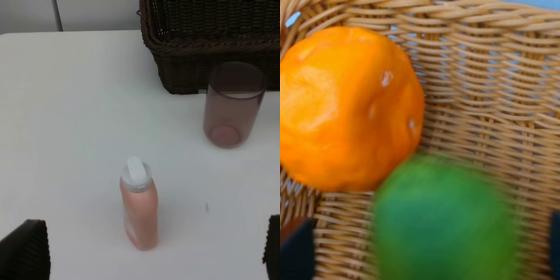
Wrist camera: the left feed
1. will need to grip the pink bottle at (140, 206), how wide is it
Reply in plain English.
The breadth of the pink bottle at (140, 206) is about 3.4 cm.
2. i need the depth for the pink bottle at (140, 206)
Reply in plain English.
Looking through the camera, the pink bottle at (140, 206) is about 31.9 cm away.
